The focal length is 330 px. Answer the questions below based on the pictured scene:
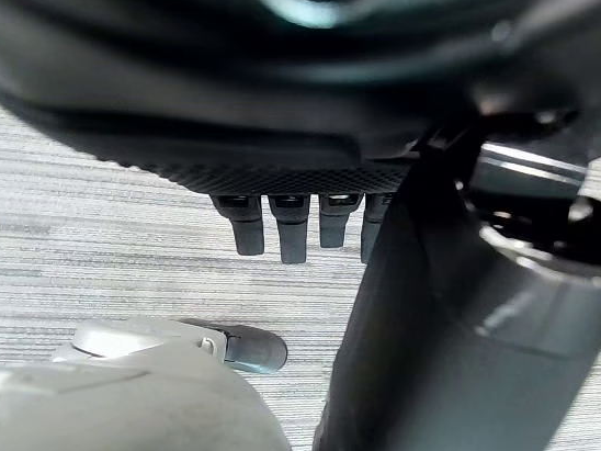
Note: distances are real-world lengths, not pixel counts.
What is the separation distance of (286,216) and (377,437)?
0.096m

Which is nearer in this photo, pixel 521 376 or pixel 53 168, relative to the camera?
pixel 521 376

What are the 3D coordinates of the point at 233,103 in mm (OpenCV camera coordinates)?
(-11, -21, 58)

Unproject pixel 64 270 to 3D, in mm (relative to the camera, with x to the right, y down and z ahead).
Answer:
(-374, 72, 550)

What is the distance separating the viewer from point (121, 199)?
584 mm

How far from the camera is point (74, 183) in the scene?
581 millimetres

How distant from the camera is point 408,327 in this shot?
62 mm

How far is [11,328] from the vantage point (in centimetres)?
52.9

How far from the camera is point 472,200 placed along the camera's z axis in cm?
6.0

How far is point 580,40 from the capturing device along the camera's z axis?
0.046 m

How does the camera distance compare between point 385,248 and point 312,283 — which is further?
point 312,283

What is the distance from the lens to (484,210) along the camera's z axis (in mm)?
61

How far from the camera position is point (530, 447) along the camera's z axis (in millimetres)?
59

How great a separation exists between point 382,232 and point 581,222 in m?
0.037

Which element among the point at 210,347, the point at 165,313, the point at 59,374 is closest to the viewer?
the point at 59,374

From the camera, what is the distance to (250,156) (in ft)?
0.230

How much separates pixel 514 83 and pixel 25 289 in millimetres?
685

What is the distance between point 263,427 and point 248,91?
10.0cm

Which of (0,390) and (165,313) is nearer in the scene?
(0,390)

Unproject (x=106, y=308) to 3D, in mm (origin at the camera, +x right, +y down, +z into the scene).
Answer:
(-305, 133, 543)

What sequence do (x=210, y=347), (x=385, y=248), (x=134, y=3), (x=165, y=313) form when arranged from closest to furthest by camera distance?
(x=134, y=3) < (x=385, y=248) < (x=210, y=347) < (x=165, y=313)

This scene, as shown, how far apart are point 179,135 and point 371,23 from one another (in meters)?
0.039
